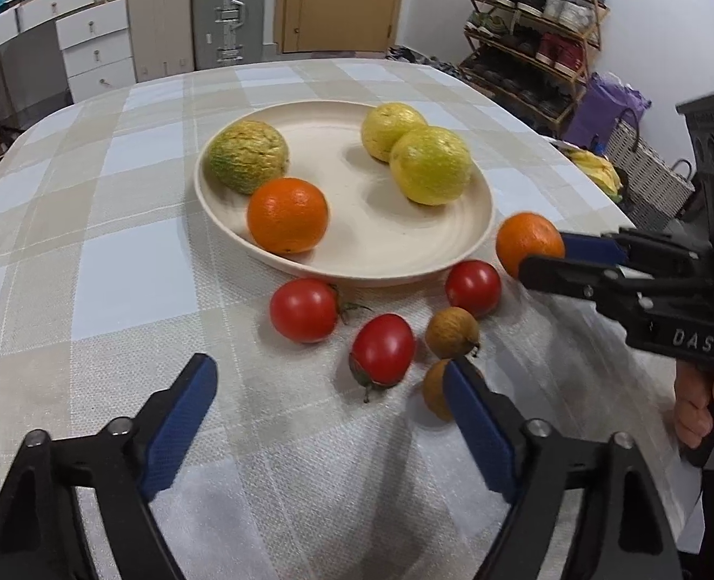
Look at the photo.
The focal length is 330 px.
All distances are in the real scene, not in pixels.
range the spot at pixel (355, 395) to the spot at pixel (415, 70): 55 centimetres
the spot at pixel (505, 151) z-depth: 33 centimetres
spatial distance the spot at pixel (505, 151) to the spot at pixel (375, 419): 33 centimetres
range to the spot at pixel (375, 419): 14 centimetres
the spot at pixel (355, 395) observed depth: 15 centimetres
